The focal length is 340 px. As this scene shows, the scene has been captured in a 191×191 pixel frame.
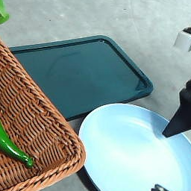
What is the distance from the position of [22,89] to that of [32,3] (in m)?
0.307

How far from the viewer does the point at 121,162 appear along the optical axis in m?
0.475

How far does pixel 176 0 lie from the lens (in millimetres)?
962

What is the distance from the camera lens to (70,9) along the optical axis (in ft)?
2.366

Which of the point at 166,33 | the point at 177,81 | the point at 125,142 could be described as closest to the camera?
the point at 125,142

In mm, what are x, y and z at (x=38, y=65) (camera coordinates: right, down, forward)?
(-93, -48, 552)

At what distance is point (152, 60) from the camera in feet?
2.306

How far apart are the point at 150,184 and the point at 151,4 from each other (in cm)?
54.8

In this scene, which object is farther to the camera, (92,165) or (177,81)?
(177,81)

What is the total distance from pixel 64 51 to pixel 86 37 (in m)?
0.081

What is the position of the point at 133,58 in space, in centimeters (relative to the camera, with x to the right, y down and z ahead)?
(7.5, -7.2, 68.0)

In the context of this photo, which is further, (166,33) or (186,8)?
(186,8)

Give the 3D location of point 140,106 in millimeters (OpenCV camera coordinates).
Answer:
(77, 20, 584)

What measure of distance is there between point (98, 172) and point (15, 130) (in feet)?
0.406

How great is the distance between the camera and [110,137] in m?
0.500

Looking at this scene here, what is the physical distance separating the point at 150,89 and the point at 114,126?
13.3cm

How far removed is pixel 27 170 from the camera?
39.7 cm

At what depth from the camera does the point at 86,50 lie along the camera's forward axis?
63.2 cm

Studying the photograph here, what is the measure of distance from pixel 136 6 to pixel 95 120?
44.0cm

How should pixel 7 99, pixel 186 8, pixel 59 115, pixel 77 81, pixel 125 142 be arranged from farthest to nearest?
pixel 186 8 > pixel 77 81 > pixel 125 142 > pixel 7 99 > pixel 59 115

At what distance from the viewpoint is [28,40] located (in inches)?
23.33

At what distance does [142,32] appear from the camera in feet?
2.517
